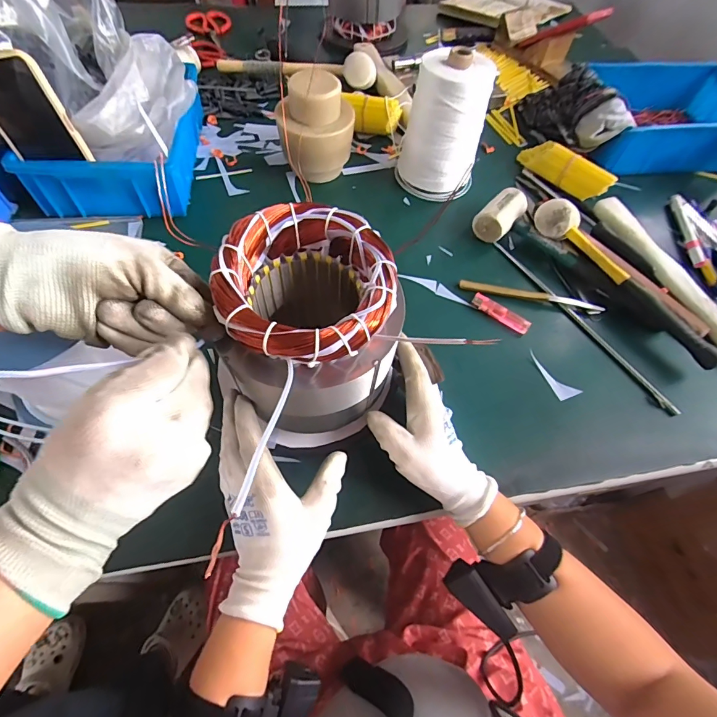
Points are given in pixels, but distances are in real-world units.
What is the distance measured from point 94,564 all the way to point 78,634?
1.011m

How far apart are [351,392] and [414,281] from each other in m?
0.253

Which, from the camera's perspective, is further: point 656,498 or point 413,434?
point 656,498

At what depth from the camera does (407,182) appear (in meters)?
0.628

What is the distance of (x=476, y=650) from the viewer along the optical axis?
0.487 meters

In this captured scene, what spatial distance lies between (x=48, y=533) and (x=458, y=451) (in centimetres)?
29.9

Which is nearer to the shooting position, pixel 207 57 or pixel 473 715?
pixel 473 715

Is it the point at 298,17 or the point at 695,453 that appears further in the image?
the point at 298,17

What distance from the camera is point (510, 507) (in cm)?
36.1

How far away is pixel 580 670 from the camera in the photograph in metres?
0.331

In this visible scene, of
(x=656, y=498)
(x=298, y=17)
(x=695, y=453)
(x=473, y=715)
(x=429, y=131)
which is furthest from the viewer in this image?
(x=298, y=17)

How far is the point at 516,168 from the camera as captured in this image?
68.5 centimetres

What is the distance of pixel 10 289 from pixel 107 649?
3.554 feet

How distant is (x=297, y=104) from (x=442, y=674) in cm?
70.2

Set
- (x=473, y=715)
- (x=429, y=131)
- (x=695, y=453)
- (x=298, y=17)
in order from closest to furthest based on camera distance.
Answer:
(x=473, y=715) < (x=695, y=453) < (x=429, y=131) < (x=298, y=17)

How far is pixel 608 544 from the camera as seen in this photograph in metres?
1.098

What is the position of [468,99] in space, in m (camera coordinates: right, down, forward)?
(0.144, -0.341, 0.517)

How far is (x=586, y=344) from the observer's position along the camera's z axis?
507 millimetres

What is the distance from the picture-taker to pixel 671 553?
0.952m

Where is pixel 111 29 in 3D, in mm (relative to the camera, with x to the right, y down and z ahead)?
(-340, -452, 542)

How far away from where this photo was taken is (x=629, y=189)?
656 mm

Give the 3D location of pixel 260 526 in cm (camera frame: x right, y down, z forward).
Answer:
(-7.9, 13.5, 31.6)

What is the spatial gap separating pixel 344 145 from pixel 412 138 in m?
0.101
